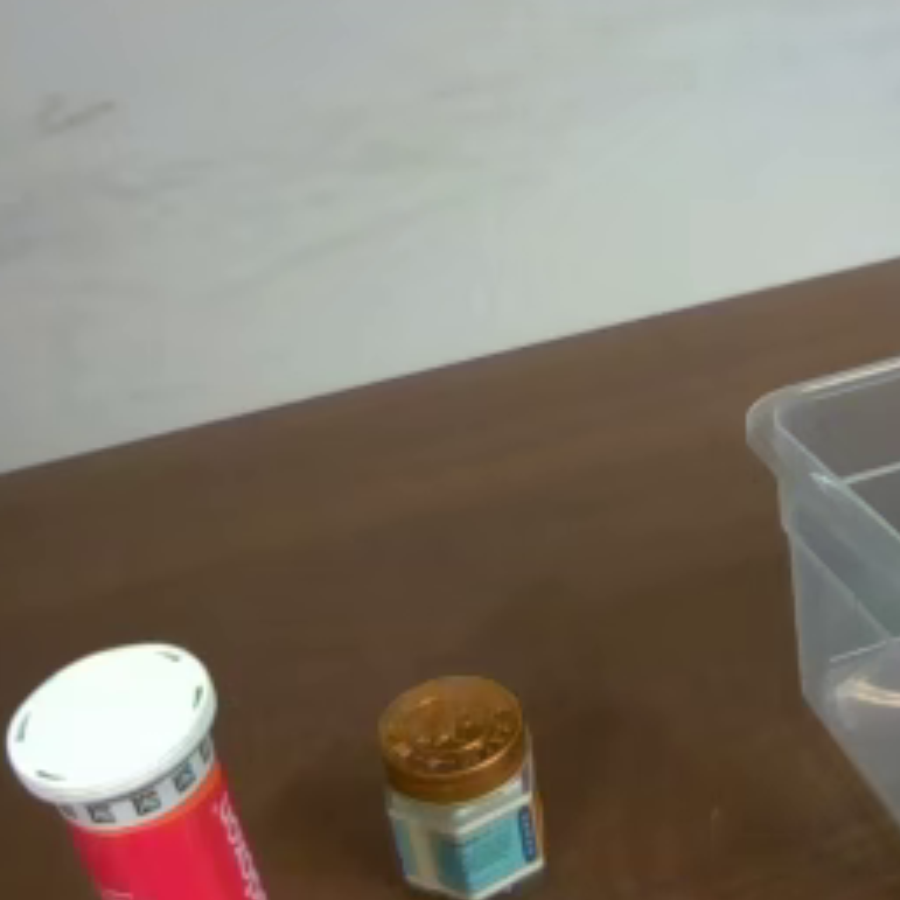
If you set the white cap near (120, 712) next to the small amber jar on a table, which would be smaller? white cap
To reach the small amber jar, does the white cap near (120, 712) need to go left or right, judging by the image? right
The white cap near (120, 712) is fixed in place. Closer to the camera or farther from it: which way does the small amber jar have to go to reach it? closer
